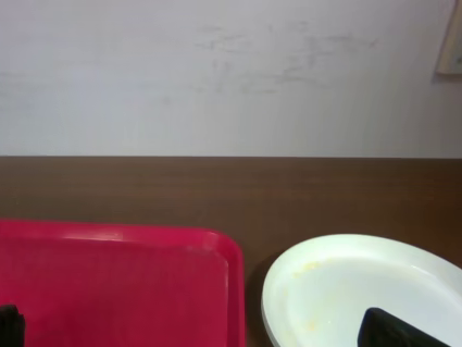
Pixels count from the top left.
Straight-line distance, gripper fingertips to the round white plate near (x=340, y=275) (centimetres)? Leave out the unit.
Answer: 28.6
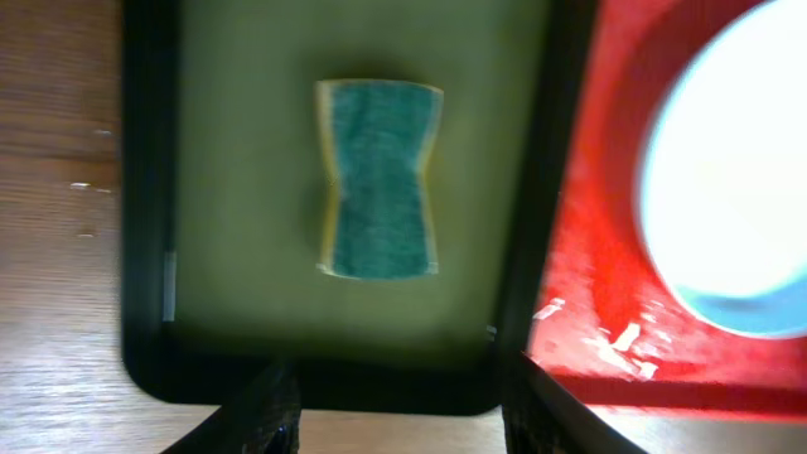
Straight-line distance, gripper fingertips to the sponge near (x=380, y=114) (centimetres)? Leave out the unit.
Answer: 12.1
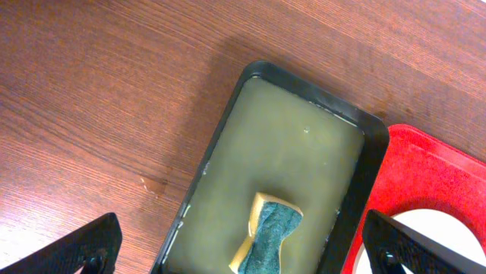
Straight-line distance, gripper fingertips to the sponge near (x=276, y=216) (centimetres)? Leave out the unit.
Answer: 18.6
